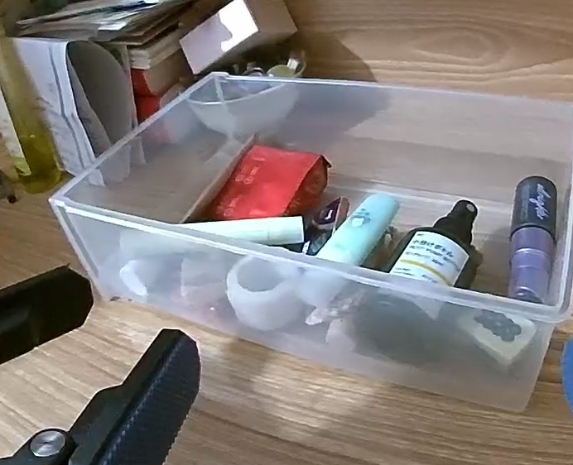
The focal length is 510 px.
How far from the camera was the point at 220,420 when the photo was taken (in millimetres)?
230

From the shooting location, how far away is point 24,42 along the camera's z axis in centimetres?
37.2

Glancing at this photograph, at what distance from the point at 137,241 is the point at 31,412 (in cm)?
12.1

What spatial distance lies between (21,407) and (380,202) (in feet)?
0.776

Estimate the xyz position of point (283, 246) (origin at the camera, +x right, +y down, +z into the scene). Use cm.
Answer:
(-0.2, 0.8, 29.9)

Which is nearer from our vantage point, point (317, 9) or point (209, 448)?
point (209, 448)

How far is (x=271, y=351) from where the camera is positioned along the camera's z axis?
259 millimetres

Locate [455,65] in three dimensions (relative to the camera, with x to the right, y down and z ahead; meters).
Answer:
(0.136, -0.138, 0.390)

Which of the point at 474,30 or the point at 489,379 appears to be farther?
the point at 474,30

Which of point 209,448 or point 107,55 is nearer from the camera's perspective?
point 209,448

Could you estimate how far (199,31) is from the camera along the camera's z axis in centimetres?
39.1

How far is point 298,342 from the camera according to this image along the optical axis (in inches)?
9.47

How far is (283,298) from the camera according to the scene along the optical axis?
0.217 meters

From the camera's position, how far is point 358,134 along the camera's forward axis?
0.331 meters

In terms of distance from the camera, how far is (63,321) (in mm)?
140

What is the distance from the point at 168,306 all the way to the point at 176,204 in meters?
0.085

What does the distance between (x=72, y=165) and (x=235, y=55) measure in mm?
180
